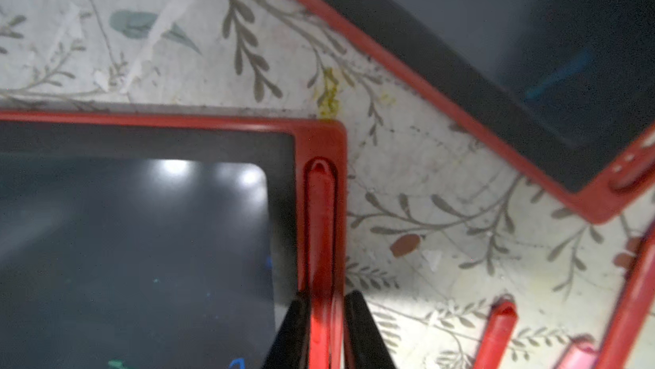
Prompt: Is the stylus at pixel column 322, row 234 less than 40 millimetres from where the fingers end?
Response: yes

